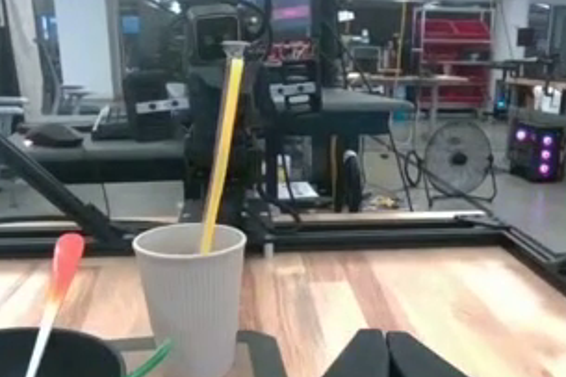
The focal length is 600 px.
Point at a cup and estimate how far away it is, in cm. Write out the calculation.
Position in the image: (188, 279)
Endpoints: (147, 303), (238, 303)
Apparent size = 238 - 147 = 91 px
Real size ~ 6.5 cm
Distance from the camera = focal length * real size / apparent size = 600 * 6.5 / 91 = 42.9 cm
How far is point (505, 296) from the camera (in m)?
0.622
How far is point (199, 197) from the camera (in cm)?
77.0
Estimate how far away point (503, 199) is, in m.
4.319
